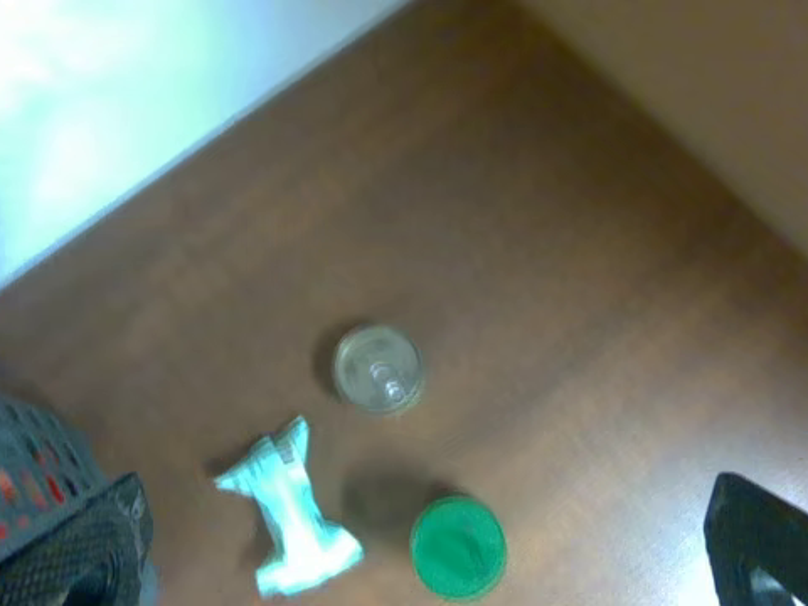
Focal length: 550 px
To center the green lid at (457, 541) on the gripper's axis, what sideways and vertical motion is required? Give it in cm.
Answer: 1.7cm to the right; 23.4cm down
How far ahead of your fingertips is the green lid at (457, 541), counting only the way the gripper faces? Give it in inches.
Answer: 7.9in
